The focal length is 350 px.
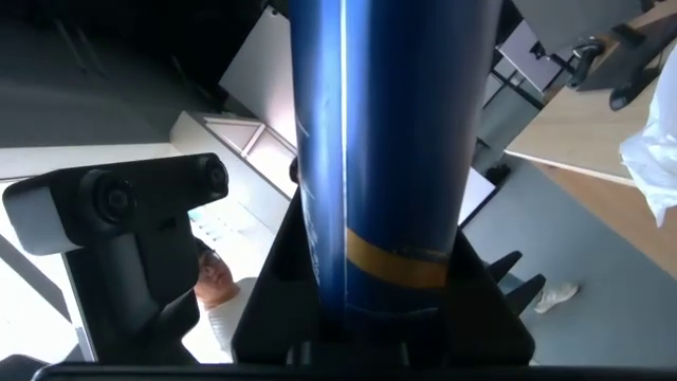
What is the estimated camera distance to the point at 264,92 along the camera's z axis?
3.93 metres

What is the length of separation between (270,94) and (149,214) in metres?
3.98

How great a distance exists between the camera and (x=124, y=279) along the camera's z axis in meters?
0.14

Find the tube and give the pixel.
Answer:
(386,127)

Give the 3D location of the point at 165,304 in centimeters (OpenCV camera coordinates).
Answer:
(-7.9, 5.3, 15.9)

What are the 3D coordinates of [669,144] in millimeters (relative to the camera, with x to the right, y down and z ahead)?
(342, -47, 352)

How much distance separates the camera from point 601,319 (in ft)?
5.51

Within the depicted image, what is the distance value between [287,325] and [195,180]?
12.7 centimetres

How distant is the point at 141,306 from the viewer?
0.484 ft

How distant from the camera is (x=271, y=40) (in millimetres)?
3822

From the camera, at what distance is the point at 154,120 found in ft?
9.80

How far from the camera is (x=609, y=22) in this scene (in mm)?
762

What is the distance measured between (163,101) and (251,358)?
3.73 meters

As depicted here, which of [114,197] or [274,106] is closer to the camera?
[114,197]

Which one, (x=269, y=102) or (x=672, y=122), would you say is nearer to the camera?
(x=672, y=122)

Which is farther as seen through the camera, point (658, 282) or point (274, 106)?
point (274, 106)

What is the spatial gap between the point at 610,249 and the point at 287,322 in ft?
7.91

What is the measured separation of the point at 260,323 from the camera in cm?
6.8
